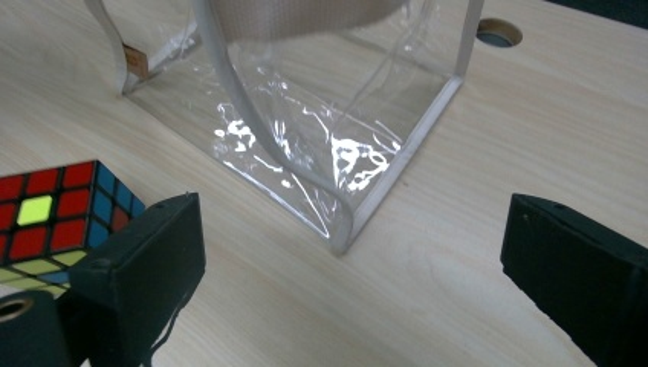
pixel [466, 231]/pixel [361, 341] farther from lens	pixel [466, 231]
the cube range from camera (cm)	17
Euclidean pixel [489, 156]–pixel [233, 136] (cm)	20
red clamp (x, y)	Red clamp not visible.
